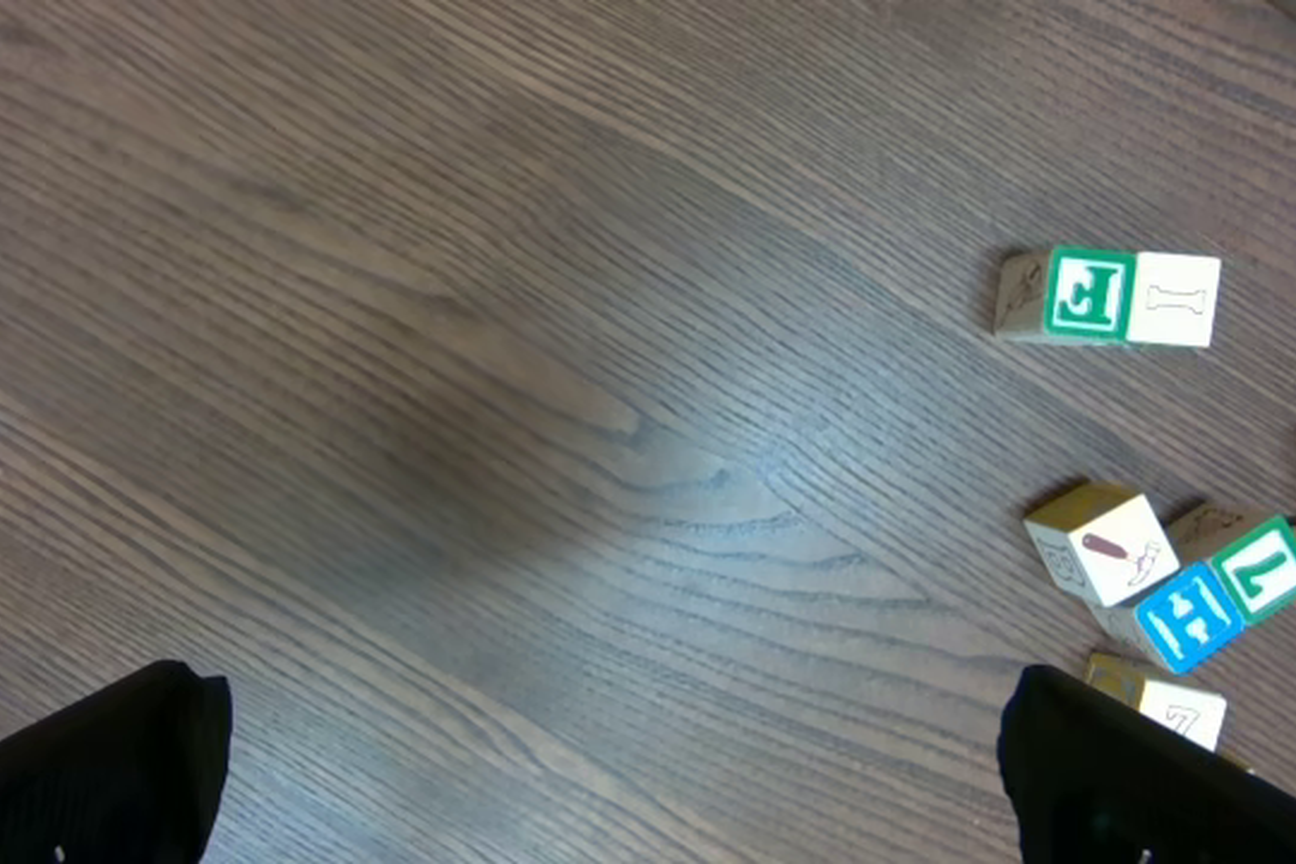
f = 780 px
Relative to the camera, the T-lettered cube @ 1098,531 sits at a depth of 27.0 cm.
Measured across, the letter cube @ 1081,296 comes to 3.0 cm.
